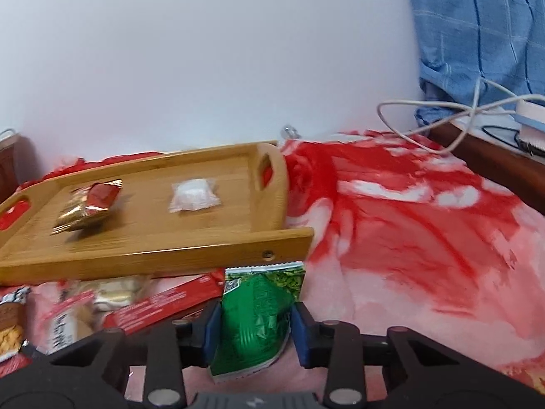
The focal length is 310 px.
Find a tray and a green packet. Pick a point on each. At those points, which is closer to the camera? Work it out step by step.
Tray: at (221, 239), depth ≈ 20.5 cm
Green packet: at (256, 306), depth ≈ 13.2 cm
Compare the depths: 13.2 < 20.5
Closer to the camera: green packet
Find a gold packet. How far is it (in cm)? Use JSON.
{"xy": [91, 203], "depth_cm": 26.1}
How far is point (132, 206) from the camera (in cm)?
31.7
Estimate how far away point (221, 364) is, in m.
0.127
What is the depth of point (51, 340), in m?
0.151
